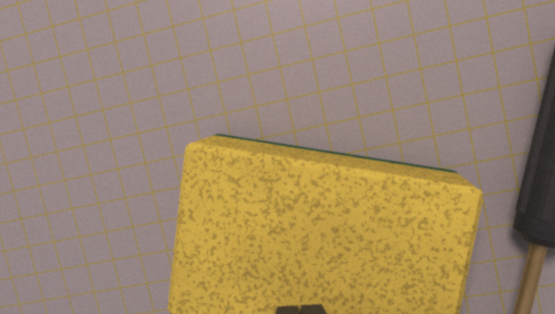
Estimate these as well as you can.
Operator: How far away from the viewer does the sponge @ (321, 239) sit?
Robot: 15.9 centimetres.
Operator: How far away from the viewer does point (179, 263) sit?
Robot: 16.8 centimetres.
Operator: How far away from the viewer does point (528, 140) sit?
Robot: 17.9 centimetres.
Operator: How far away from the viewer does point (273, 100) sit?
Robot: 19.0 centimetres.
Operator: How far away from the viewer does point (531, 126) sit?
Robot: 17.8 centimetres.
